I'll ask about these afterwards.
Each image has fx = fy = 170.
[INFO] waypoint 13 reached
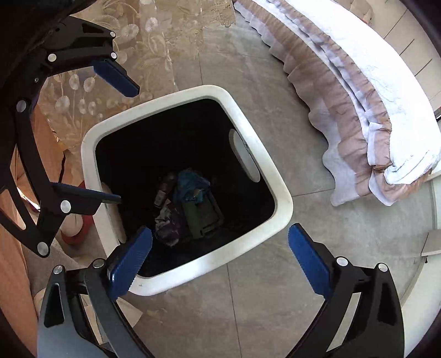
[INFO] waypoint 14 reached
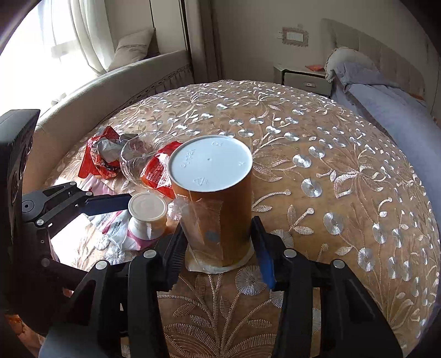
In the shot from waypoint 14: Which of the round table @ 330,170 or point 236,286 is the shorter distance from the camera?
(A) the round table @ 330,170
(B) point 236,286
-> B
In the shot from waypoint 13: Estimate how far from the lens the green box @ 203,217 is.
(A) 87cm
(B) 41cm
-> B
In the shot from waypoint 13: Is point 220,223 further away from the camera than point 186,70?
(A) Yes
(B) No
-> B
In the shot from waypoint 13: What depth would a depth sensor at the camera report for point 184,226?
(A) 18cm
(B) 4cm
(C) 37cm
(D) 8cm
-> C
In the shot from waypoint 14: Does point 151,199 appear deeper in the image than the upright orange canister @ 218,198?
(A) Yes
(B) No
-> A
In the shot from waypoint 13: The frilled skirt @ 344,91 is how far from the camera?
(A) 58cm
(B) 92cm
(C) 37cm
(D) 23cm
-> C
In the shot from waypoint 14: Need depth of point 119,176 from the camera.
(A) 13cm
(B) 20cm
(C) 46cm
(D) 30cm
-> B
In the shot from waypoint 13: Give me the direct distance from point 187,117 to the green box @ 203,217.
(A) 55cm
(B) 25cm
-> B
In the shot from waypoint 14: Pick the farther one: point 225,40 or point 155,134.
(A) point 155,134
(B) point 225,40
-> B
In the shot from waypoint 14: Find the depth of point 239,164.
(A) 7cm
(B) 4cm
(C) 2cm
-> A
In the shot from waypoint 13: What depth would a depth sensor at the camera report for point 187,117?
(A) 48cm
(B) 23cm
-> B
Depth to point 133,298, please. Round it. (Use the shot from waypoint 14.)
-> 5cm
